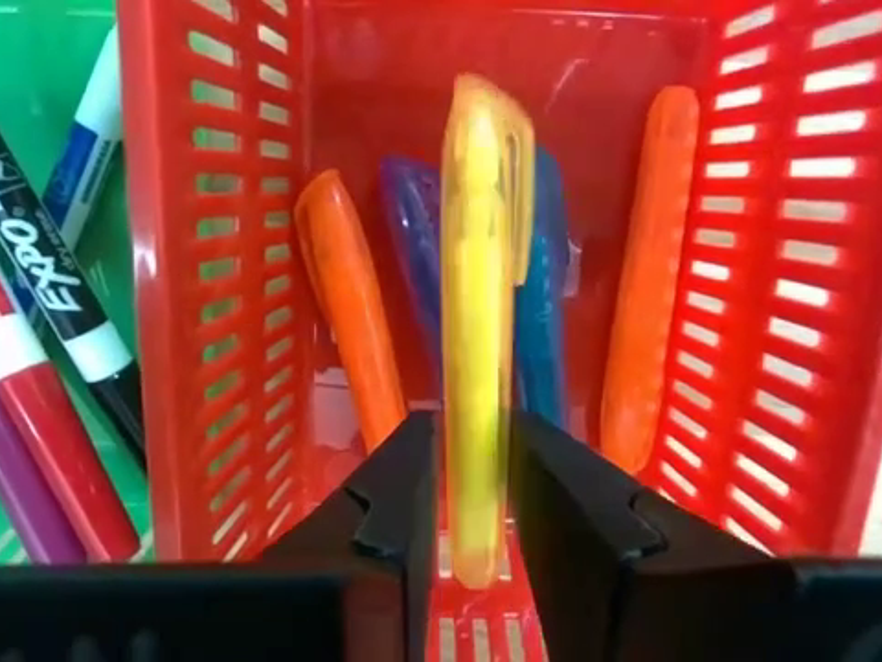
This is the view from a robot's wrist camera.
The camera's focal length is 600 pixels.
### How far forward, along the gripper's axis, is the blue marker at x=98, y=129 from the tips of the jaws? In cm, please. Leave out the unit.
3.9

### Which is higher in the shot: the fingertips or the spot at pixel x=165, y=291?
the spot at pixel x=165, y=291

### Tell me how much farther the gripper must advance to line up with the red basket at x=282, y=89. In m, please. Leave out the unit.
0.036

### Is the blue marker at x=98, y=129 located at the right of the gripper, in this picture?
no

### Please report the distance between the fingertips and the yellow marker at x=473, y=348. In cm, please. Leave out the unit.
1.9

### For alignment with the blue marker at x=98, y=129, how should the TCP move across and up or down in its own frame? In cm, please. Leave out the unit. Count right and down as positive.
[-8.0, -5.2]

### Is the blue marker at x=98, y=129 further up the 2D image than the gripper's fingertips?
yes

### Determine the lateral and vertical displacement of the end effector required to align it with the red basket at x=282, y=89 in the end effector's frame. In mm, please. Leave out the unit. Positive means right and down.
[-39, -60]

